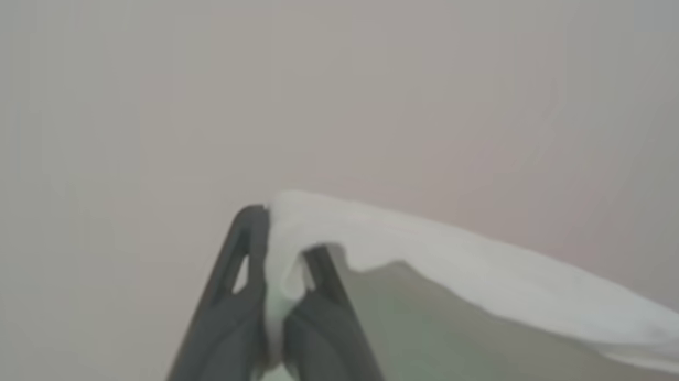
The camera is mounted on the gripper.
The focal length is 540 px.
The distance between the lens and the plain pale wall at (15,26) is 311 mm.
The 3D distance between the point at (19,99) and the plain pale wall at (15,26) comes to 45 mm.
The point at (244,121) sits 343 mm from the camera.
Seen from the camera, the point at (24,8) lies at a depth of 310 mm.
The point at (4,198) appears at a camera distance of 311 mm.
